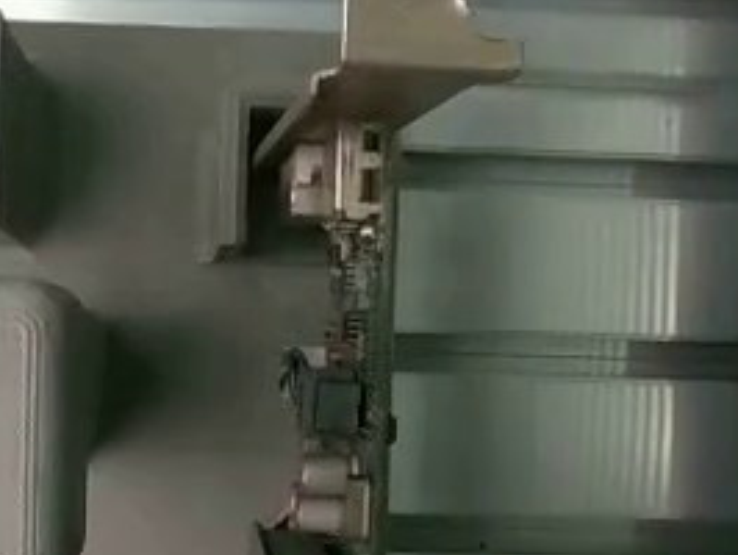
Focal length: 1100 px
**Question:** Of the point at (395, 481) and the point at (381, 356), which lies nearer to the camera? Use a full sentence.
**Answer:** When the point at (395, 481) and the point at (381, 356) are compared by distance to the camera, the closer is the point at (381, 356).

**Question:** The point at (65, 331) or the point at (273, 145), which one's closer? Use a full sentence.
**Answer:** Between the point at (273, 145) and the point at (65, 331), the one that comes first in depth is the point at (65, 331).

**Question:** What distance is the gpu @ (320, 550) from the camera at in centimeters? A rough figure will do. Tell me briefly.
**Answer:** The gpu @ (320, 550) appears at a camera distance of 16 cm.

**Question:** How far off is the point at (683, 475) from whoever took this picture in centimeters? A rough figure will do. Use a full sentence.
**Answer:** From where the picture was taken, the point at (683, 475) is about 25 cm away.

**Question:** The point at (528, 165) is how far from the camera in centimeters? A rough figure will do. Use a full sentence.
**Answer:** The point at (528, 165) lies at roughly 24 cm from the camera.

**Question:** Give me the depth of the point at (167, 331). Measure in centimeters. A rough figure will do. Tell me briefly.
**Answer:** The depth at the point at (167, 331) is 23 cm.

**Question:** how far the point at (528, 165) from the gpu @ (320, 550)
Measure in centimeters. A rough figure will do. Use a full sentence.
**Answer:** The Euclidean distance from the point at (528, 165) to the gpu @ (320, 550) measures 11 cm.

**Question:** Find the distance between the point at (395, 481) and the point at (381, 356). Measure in centimeters. A rough figure will do. Use a full sentence.
**Answer:** From the point at (395, 481) to the point at (381, 356) it is 8 cm.

